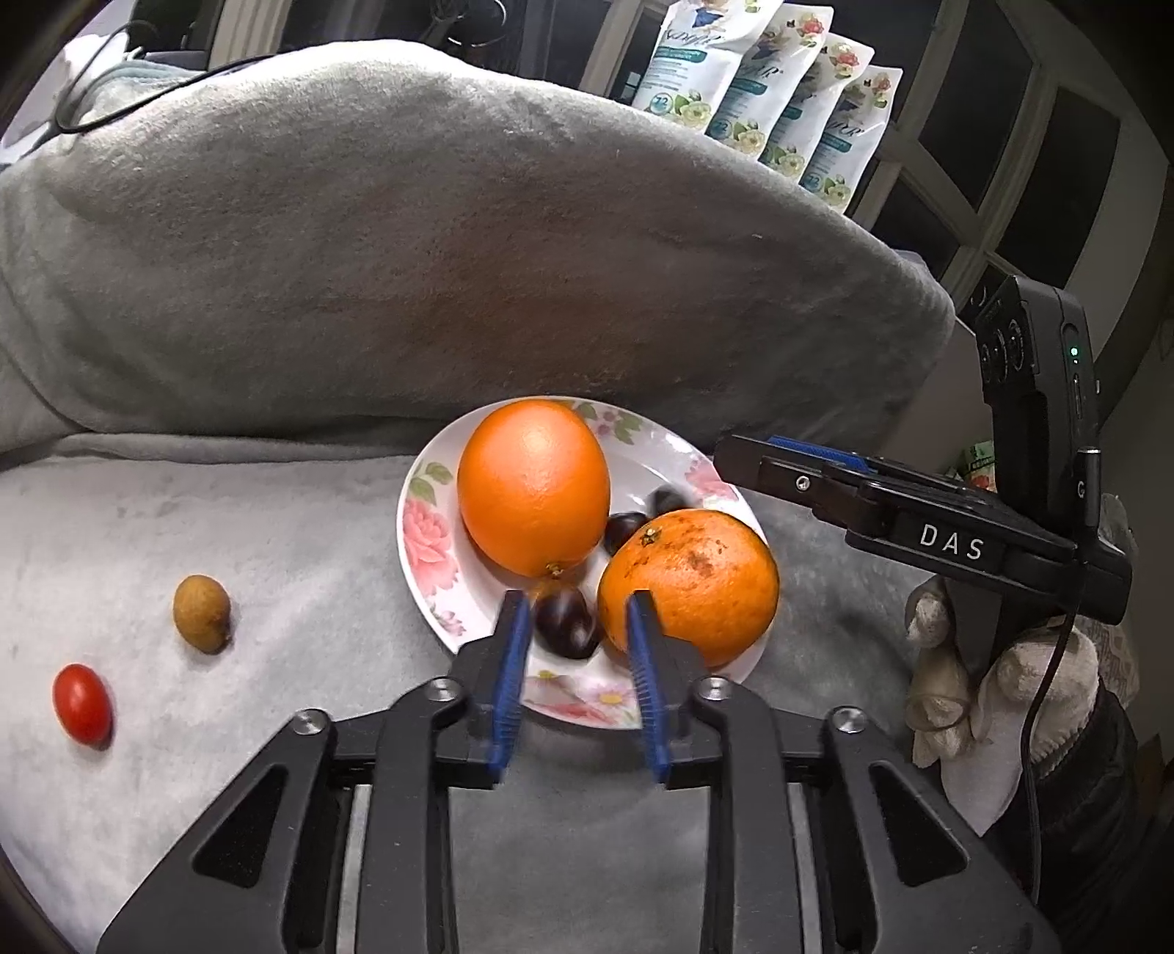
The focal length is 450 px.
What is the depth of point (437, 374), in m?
0.207
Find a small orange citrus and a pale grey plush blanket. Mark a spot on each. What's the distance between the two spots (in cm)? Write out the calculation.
Small orange citrus: at (532, 475), depth ~ 16.9 cm
Pale grey plush blanket: at (340, 249), depth ~ 14.2 cm
Gap in the image plane ~ 11.8 cm
Depth gap = 16.9 - 14.2 = 2.7 cm
Total distance = sqrt(gap in the image plane**2 + depth gap**2) = sqrt(11.8**2 + 2.7**2) = 12.1 cm
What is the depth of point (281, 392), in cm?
18.3
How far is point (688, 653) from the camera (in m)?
0.095
